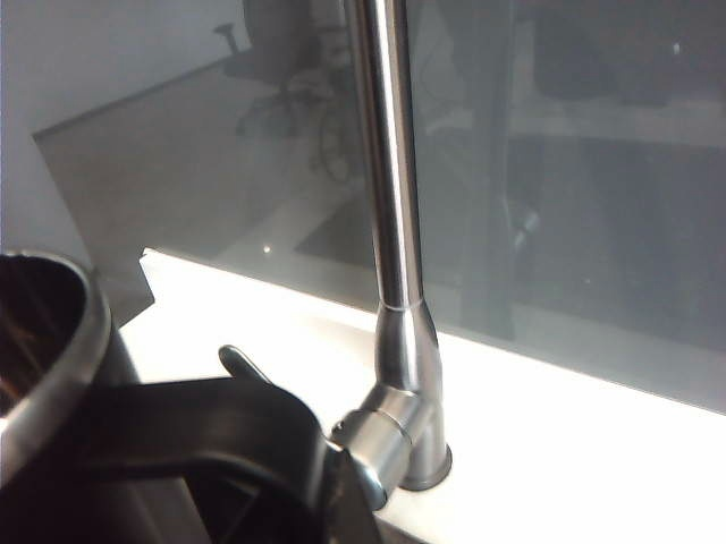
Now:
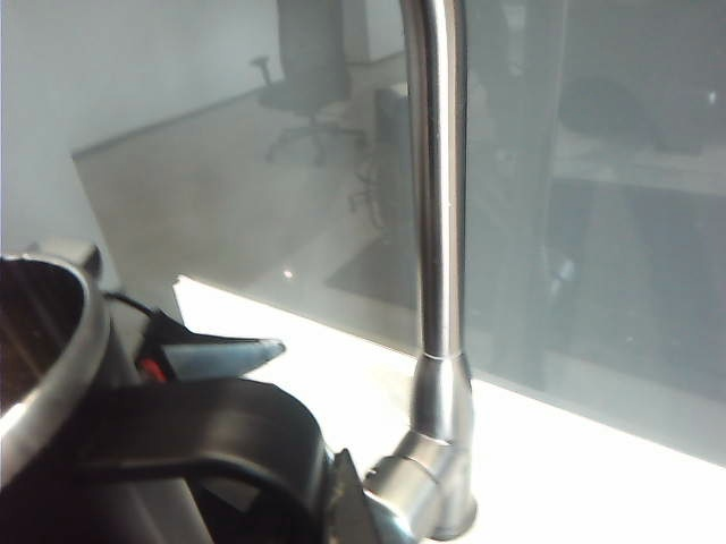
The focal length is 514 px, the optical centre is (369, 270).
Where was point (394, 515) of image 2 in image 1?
[364, 467]
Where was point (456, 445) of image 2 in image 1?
[423, 396]
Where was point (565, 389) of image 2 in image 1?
[529, 336]
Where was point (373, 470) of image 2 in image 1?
[340, 425]
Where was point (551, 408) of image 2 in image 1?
[517, 356]
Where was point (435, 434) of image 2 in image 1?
[401, 385]
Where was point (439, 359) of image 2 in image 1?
[400, 310]
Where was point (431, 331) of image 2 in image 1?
[390, 282]
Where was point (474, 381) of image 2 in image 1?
[442, 334]
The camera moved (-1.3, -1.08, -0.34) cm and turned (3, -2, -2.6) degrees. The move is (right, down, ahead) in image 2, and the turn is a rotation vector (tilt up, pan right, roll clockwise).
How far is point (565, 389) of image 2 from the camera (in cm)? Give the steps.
Match in image 1: (529, 336)
Lens distortion: small
Corrected for the turn = (529, 336) rotated by (-3, 2, 2.6) degrees = (547, 372)
Parallax in x = 547 - 565 = -18 px
Pixels from centre = 547 - 369 = 178 px
Depth = (focal length × move right - pixels from centre × move ahead) / parallax = (514 × (-1.3) - 178 × (-0.34)) / (-18) = (-668.2 - (-60.52)) / (-18) = -607.68 / (-18) = 33.8 cm
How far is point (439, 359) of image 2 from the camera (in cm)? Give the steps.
Match in image 1: (400, 310)
Lens distortion: small
Corrected for the turn = (400, 310) rotated by (-3, 2, 2.6) degrees = (416, 339)
Parallax in x = 416 - 439 = -23 px
Pixels from centre = 416 - 369 = 47 px
Depth = (focal length × move right - pixels from centre × move ahead) / parallax = (514 × (-1.3) - 47 × (-0.34)) / (-23) = (-668.2 - (-15.98)) / (-23) = -652.22 / (-23) = 28.4 cm
